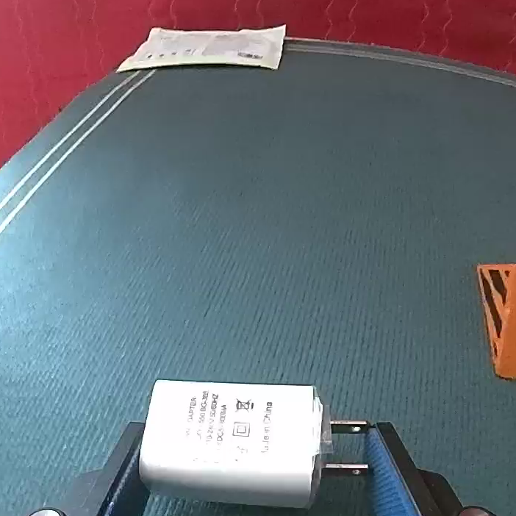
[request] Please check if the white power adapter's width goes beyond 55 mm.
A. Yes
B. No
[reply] B.
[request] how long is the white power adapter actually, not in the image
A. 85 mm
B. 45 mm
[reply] B.
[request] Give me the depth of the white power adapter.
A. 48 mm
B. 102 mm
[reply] B.
